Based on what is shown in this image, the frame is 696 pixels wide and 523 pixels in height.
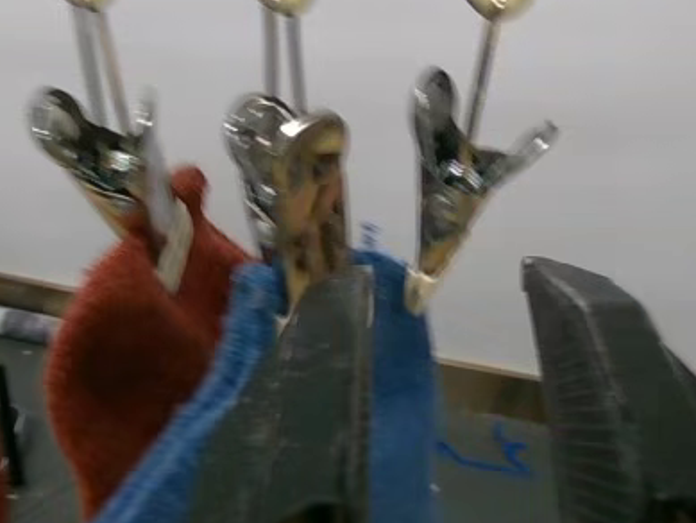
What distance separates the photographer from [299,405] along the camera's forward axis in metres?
0.071

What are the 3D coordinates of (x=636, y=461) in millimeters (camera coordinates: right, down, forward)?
(27, 19, 65)

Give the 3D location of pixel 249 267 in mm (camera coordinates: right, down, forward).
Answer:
(-20, 1, 148)

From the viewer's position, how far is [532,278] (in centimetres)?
9.9

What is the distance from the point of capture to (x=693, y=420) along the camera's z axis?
0.222 ft

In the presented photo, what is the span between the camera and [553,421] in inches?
3.36

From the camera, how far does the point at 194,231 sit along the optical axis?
0.190 meters

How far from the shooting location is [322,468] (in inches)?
2.58

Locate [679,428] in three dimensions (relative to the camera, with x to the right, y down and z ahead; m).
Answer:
(0.032, 0.016, 0.067)

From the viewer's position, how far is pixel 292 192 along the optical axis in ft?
0.452

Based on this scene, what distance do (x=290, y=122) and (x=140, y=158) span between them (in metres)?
0.049

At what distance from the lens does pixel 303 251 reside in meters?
0.143

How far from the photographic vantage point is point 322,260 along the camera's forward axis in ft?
0.473

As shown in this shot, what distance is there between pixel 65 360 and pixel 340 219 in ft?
0.236

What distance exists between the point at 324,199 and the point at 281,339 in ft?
0.221
